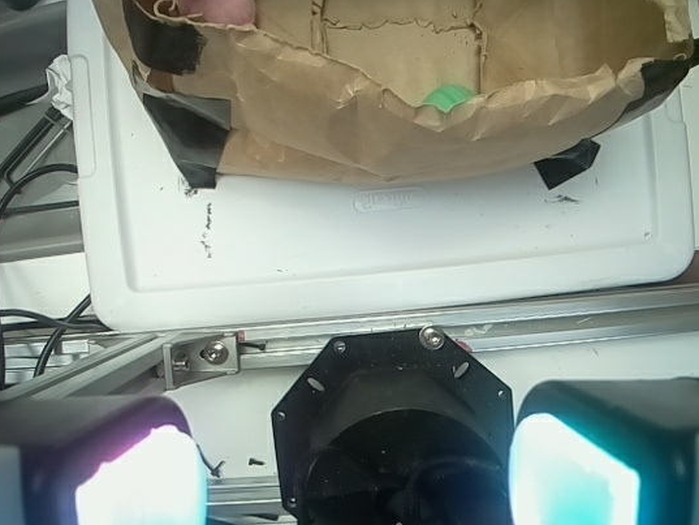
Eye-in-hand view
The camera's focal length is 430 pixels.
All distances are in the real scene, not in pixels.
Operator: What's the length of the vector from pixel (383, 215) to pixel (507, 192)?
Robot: about 82mm
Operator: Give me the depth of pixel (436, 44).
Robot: about 284mm
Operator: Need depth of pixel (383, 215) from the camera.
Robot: about 282mm
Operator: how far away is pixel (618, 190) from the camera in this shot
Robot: about 281mm
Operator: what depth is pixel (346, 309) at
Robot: about 279mm
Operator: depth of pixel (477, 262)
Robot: about 279mm
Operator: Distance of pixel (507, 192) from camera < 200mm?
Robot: no
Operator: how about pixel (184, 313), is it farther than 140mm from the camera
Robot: yes
